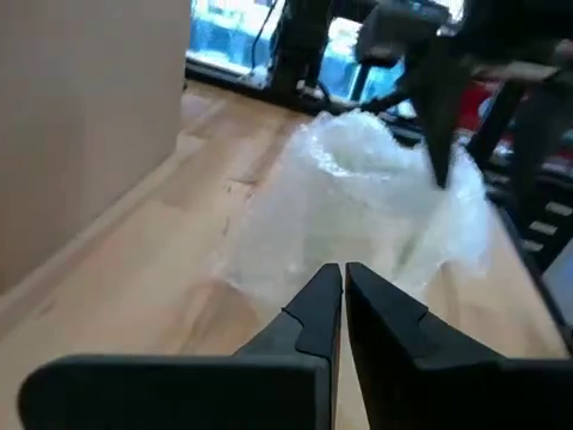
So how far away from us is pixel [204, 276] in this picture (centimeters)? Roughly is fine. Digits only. 32
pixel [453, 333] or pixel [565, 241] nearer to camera pixel [453, 333]
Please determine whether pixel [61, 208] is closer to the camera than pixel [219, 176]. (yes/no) Yes
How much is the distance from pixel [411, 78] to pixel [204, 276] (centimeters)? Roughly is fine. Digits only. 21
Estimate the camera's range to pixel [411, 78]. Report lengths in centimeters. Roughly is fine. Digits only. 24
